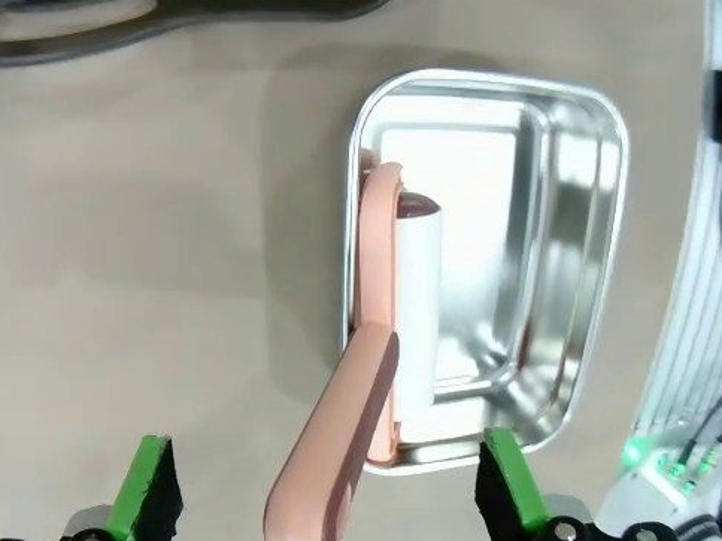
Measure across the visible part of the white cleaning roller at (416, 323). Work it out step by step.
True size ≈ 10.3 cm
Edges: (414, 415), (420, 194)
Size in pixels = √((420 − 414)² + (415 − 194)²) = 221 px
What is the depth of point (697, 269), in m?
0.499
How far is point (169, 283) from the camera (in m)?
0.256
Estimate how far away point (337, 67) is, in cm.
22.9
